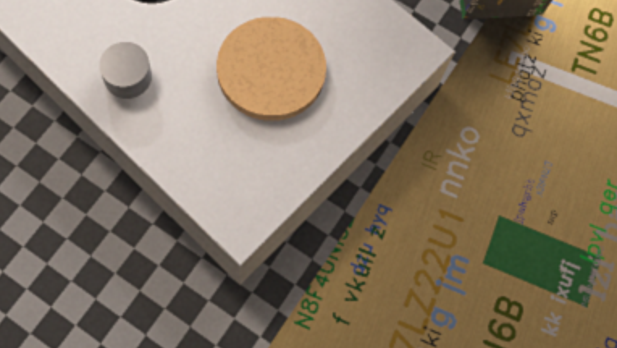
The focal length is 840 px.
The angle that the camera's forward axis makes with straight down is 20 degrees.
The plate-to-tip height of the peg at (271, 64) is 0.3 inches.
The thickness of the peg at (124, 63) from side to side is 0.9 inches.
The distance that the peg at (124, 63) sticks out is 0.5 inches.
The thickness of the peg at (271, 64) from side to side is 2.1 inches.
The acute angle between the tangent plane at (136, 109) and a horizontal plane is 0 degrees.
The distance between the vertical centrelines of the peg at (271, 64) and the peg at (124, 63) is 2.7 inches.
